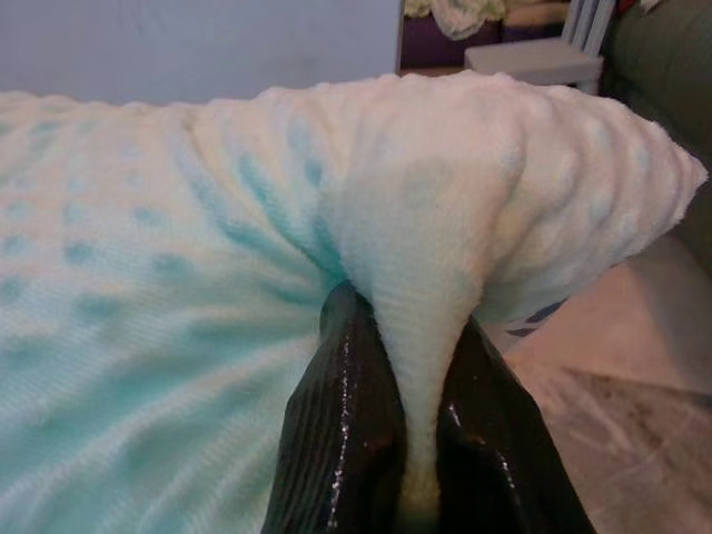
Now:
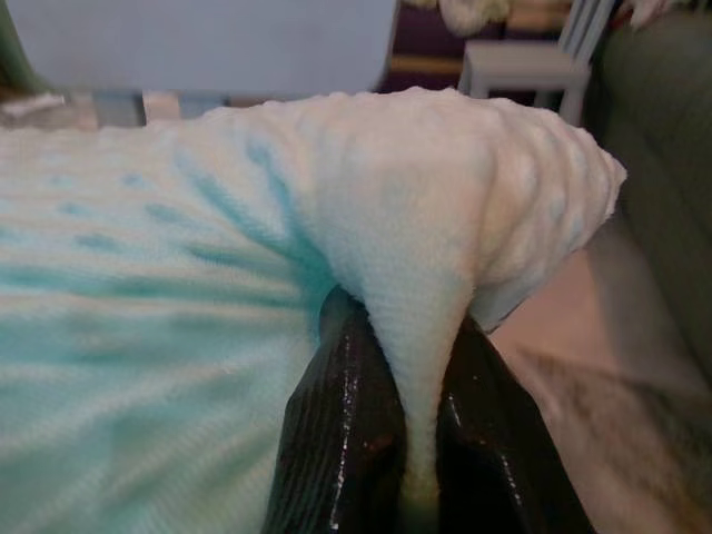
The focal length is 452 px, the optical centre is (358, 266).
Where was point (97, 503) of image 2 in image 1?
out of view
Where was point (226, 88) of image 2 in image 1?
hidden
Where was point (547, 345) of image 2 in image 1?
[598, 363]
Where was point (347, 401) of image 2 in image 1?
on the gripper
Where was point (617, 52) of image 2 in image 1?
[630, 38]
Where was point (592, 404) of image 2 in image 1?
[660, 427]
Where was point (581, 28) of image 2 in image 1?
[585, 18]
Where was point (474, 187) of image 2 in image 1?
moved
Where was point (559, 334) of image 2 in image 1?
[608, 349]
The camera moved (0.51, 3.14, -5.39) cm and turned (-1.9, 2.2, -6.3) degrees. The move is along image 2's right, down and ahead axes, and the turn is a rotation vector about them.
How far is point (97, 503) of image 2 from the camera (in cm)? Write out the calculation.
In image 1: out of view, so can't triangulate
Estimated depth ≈ 7.5 cm
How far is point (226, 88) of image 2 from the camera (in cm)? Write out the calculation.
In image 1: hidden, so can't triangulate
Estimated depth ≈ 39.7 cm
